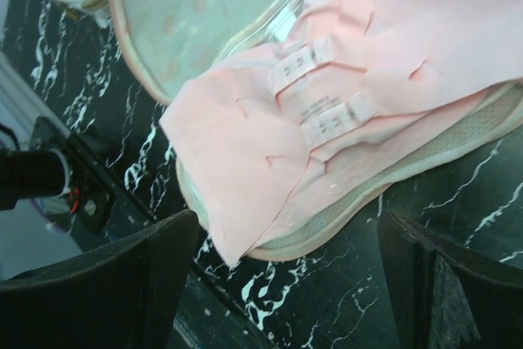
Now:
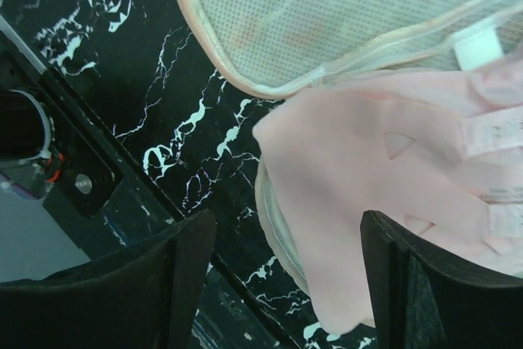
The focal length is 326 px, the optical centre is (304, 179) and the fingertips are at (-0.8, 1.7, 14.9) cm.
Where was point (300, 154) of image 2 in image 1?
[189, 130]
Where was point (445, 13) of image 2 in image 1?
[261, 15]
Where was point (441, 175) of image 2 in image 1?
[278, 119]
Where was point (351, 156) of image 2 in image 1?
[220, 123]
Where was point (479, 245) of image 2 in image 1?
[311, 161]
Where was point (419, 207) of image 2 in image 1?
[271, 147]
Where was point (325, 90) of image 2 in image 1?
[196, 82]
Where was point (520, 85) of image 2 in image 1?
[300, 38]
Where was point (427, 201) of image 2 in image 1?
[275, 141]
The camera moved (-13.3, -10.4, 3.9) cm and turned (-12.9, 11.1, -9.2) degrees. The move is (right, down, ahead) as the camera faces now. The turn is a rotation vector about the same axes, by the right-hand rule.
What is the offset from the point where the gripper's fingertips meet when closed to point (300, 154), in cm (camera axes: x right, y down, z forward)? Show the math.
In image 1: (189, 130)
Lens distortion: small
Corrected for the turn = (189, 130) rotated by (12.9, -11.1, 9.2) degrees = (118, 15)
Parallax in x = 118 - 300 = -182 px
Pixels from centre = 118 - 304 = -186 px
Depth = (focal length * move right - pixels from centre * move ahead) / parallax = (326 * (-13.3) - (-186) * 3.9) / (-182) = (-4335.8 - (-725.4)) / (-182) = -3610.4 / (-182) = 19.8 cm
Right of the camera = (x - centre x) * depth / focal length = (300 - 304) * 19.8 / 326 = -0.2 cm
Down from the camera = (y - centre y) * depth / focal length = (154 - 179) * 19.8 / 326 = -1.5 cm
Offset = (right, down, depth) - fingertips = (-0.2, -1.5, 19.8) - (-0.8, 1.7, 14.9) = (0.6, -3.2, 4.9) cm
Between the fingers? no
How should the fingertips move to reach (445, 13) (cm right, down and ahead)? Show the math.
In image 1: (261, 15)
Lens distortion: small
Corrected for the turn = (261, 15) rotated by (12.9, -11.1, 9.2) degrees = (221, -113)
Parallax in x = 221 - 445 = -224 px
Pixels from centre = 221 - 304 = -83 px
Depth = (focal length * move right - pixels from centre * move ahead) / parallax = (326 * (-13.3) - (-83) * 3.9) / (-224) = (-4335.8 - (-323.7)) / (-224) = -4012.1 / (-224) = 17.9 cm
Right of the camera = (x - centre x) * depth / focal length = (445 - 304) * 17.9 / 326 = 7.7 cm
Down from the camera = (y - centre y) * depth / focal length = (13 - 179) * 17.9 / 326 = -9.1 cm
Offset = (right, down, depth) - fingertips = (7.7, -9.1, 17.9) - (-0.8, 1.7, 14.9) = (8.5, -10.8, 3.0) cm
Between the fingers? no
